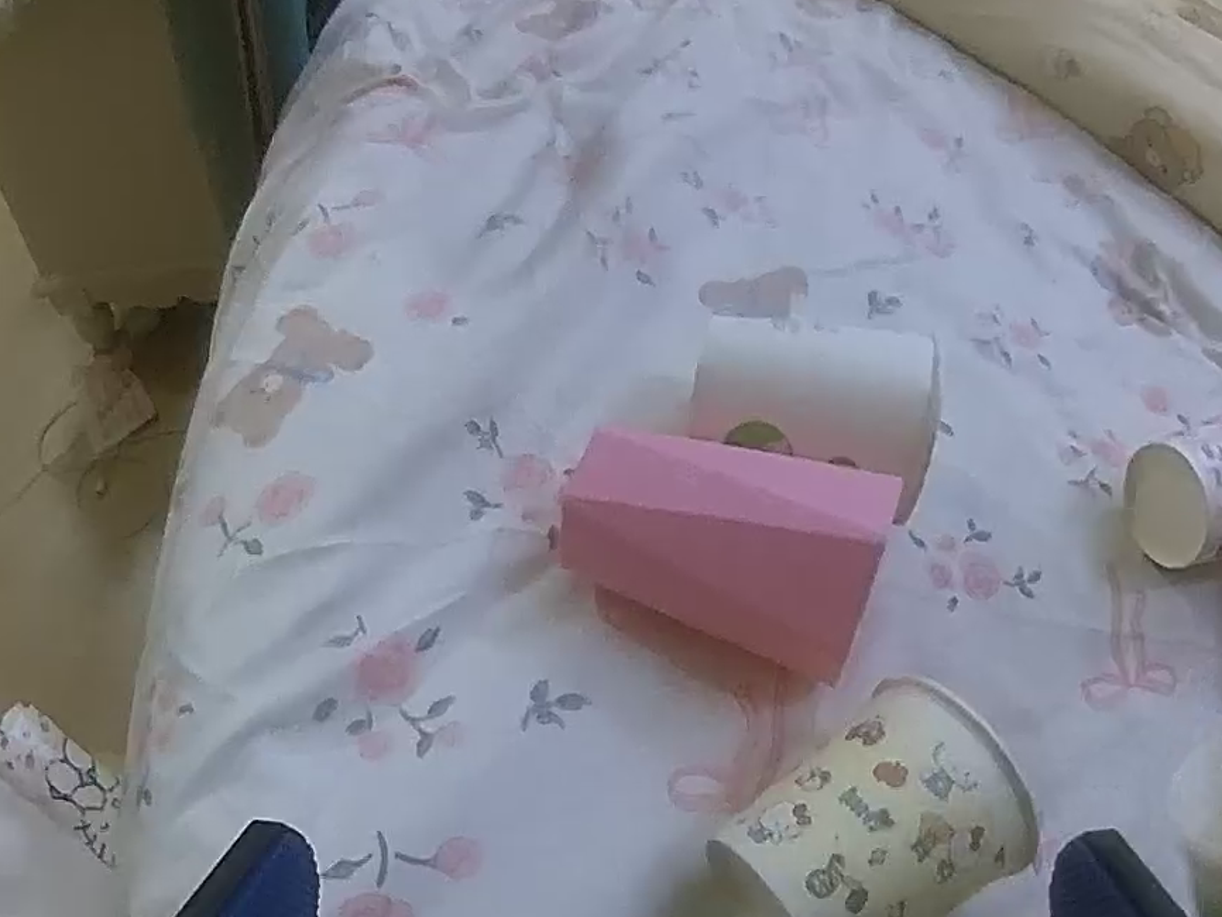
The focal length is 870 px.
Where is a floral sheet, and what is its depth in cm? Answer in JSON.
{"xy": [536, 669], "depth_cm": 26.7}
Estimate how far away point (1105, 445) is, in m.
0.368
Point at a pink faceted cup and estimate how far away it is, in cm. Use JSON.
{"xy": [727, 570], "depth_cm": 25.0}
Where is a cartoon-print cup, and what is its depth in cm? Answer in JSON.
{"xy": [875, 852], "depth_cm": 20.3}
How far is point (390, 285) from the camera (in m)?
0.322
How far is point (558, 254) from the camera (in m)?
0.352
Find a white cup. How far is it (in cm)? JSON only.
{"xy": [819, 394], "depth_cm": 27.8}
